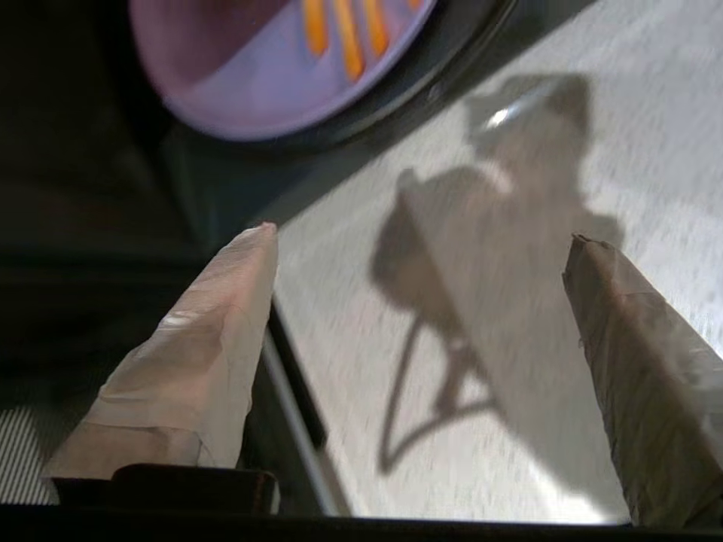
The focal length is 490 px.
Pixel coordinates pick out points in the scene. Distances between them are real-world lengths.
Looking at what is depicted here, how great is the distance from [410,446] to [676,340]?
228 millimetres

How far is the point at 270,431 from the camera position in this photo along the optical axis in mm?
330

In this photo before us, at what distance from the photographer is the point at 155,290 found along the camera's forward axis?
0.300 m

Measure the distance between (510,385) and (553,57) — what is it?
0.601 ft

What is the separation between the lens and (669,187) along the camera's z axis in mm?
238

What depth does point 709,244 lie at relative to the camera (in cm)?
23.0

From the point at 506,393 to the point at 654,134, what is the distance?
0.157 meters

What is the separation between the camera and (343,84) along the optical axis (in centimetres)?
23.8

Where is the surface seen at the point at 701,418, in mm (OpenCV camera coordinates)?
(53, 23, 73)

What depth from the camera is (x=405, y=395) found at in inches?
11.60

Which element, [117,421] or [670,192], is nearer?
[117,421]

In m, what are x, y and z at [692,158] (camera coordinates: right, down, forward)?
(0.165, -0.056, 0.234)

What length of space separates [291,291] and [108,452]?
259 mm

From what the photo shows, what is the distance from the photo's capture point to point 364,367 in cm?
30.5

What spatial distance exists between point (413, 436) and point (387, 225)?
130 mm

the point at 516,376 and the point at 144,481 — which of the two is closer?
the point at 144,481

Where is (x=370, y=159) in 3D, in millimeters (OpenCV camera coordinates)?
(6, -70, 303)

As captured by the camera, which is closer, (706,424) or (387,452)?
(706,424)

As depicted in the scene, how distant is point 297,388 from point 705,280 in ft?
0.795

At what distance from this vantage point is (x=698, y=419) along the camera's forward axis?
73 mm

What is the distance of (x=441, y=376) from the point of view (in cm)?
28.6
